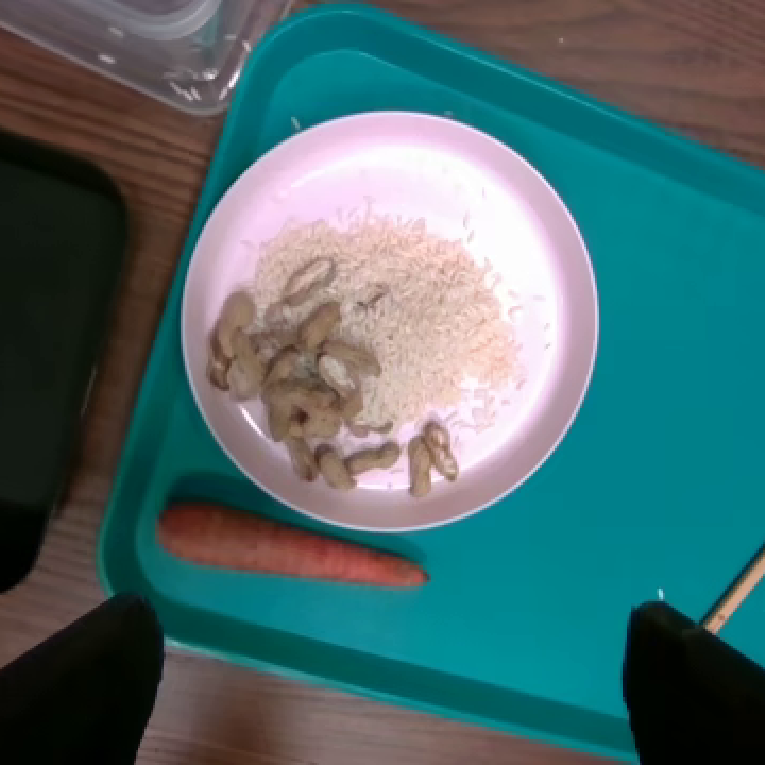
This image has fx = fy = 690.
1. With respect to the carrot, does a leftward slide of the gripper in the camera image move it toward it or away from it?
Toward it.
2. To hold on to the carrot for as long as possible while panning, which way should the camera go, left or right?
Left.
